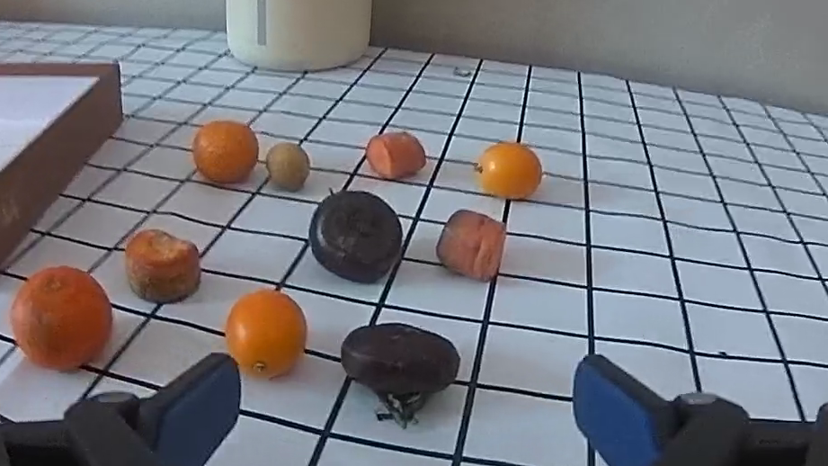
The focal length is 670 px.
In a frame centered on the dark fruit at (354, 234) with image x pointing right, is the x coordinate of the large orange at (59, 316) negative or positive?
Negative

If the screen darkens row by row starting at the bottom, which of the dark fruit at (354, 234) or the large orange at (59, 316) goes dark first?
The large orange

Seen through the front of a slide of this image, which side holds the large orange at (59, 316), right or left?
Left

